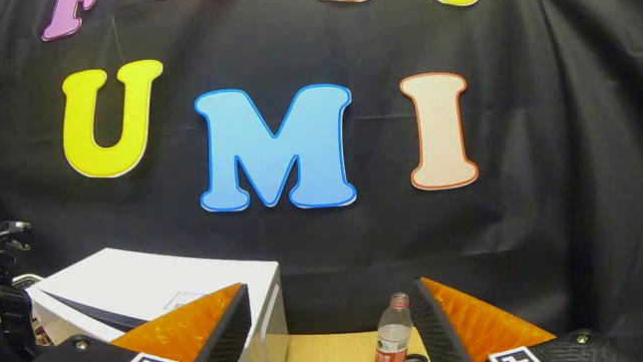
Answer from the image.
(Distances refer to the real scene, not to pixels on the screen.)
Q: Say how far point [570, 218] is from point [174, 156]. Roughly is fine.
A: roughly 96 cm
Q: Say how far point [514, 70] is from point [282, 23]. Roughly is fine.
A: roughly 59 cm
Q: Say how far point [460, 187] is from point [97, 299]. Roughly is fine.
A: roughly 75 cm
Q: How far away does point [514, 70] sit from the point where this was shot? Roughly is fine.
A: roughly 64 cm
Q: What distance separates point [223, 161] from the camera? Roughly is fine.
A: roughly 66 cm
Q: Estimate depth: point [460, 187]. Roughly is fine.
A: roughly 68 cm
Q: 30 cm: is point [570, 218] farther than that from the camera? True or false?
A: true
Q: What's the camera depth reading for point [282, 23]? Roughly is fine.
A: roughly 64 cm
